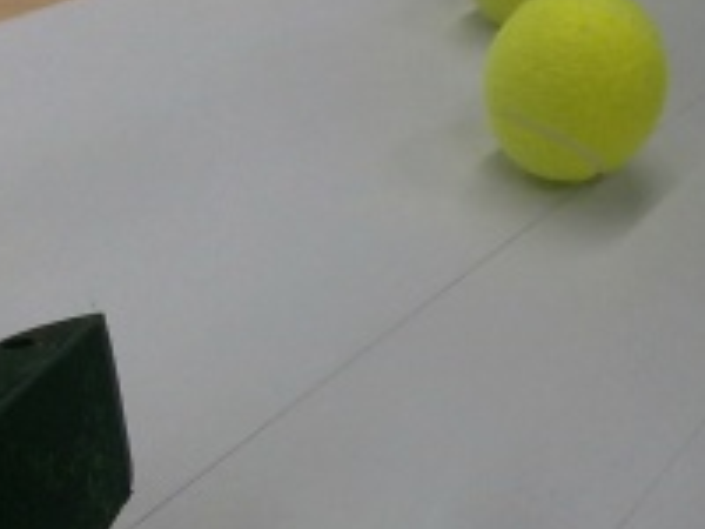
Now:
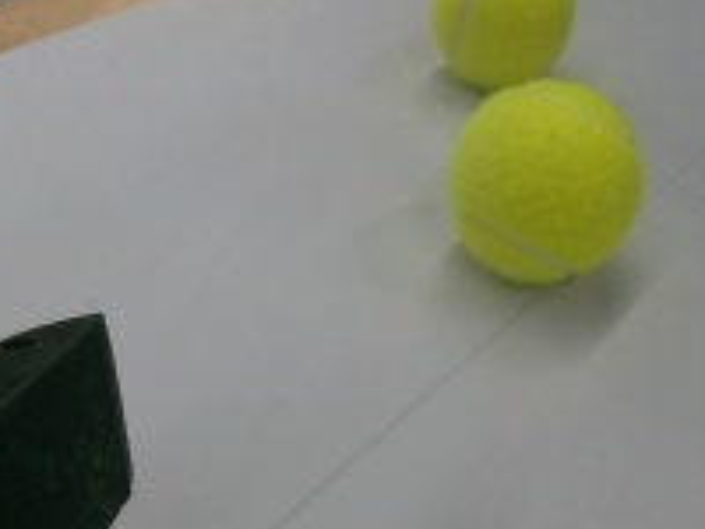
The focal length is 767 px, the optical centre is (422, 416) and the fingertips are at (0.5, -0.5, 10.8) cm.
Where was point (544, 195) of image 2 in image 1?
[575, 83]
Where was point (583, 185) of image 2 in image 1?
[612, 73]
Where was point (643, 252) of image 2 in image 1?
[668, 159]
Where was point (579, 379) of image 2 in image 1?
[604, 268]
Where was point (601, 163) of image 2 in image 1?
[628, 53]
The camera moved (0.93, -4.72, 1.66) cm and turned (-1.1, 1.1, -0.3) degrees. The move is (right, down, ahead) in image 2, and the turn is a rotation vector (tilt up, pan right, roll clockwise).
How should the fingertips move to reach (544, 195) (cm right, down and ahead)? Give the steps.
Match in image 1: (575, 83)
Lens distortion: small
With the camera's turn undone = (575, 83) rotated by (1.1, -1.1, 0.3) degrees = (563, 67)
Parallax in y = 67 − 195 = -128 px
Pixels from centre = 67 − 416 = -349 px
Depth = (focal length × move down − pixels from centre × move ahead) ÷ parallax = (767 × (-4.72) − (-349) × 1.66) ÷ (-128) = (-3620.24 − (-579.34)) ÷ (-128) = -3040.9 ÷ (-128) = 23.8 cm
Right of the camera = (x − centre x) × depth ÷ focal length = (544 − 422) × 23.8 ÷ 767 = 3.8 cm
Down from the camera = (y − centre y) × depth ÷ focal length = (195 − 416) × 23.8 ÷ 767 = -6.9 cm
Offset = (right, down, depth) − fingertips = (3.8, -6.9, 23.8) − (0.5, -0.5, 10.8) = (3.3, -6.4, 13.0) cm
Between the fingers? no
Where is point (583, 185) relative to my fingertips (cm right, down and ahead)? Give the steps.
Match in image 1: (612, 73)
Lens distortion: small
With the camera's turn undone = (612, 73) rotated by (1.1, -1.1, 0.3) degrees = (600, 58)
Parallax in y = 58 − 185 = -127 px
Pixels from centre = 58 − 416 = -358 px
Depth = (focal length × move down − pixels from centre × move ahead) ÷ parallax = (767 × (-4.72) − (-358) × 1.66) ÷ (-127) = (-3620.24 − (-594.28)) ÷ (-127) = -3025.96 ÷ (-127) = 23.8 cm
Right of the camera = (x − centre x) × depth ÷ focal length = (583 − 422) × 23.8 ÷ 767 = 5.0 cm
Down from the camera = (y − centre y) × depth ÷ focal length = (185 − 416) × 23.8 ÷ 767 = -7.2 cm
Offset = (right, down, depth) − fingertips = (5.0, -7.2, 23.8) − (0.5, -0.5, 10.8) = (4.5, -6.7, 13.0) cm
Between the fingers? no
